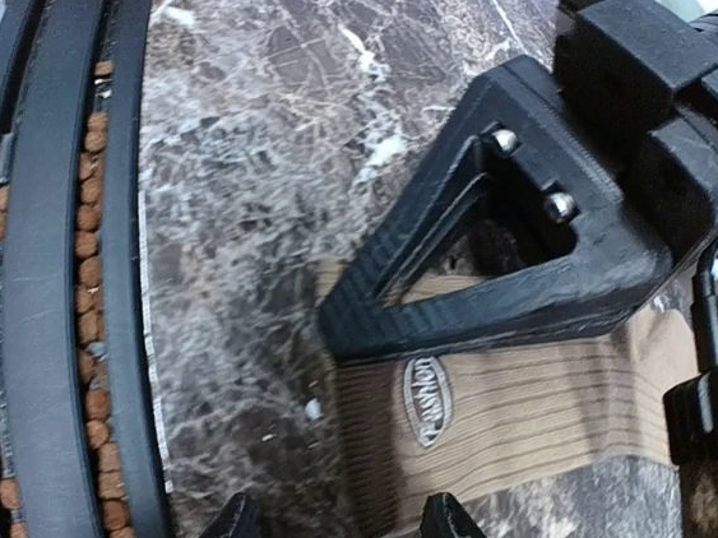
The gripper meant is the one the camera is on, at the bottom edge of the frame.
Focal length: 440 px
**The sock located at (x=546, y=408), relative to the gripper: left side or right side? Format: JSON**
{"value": "right"}

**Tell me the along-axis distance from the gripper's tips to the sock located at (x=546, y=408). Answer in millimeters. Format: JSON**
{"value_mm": 48}

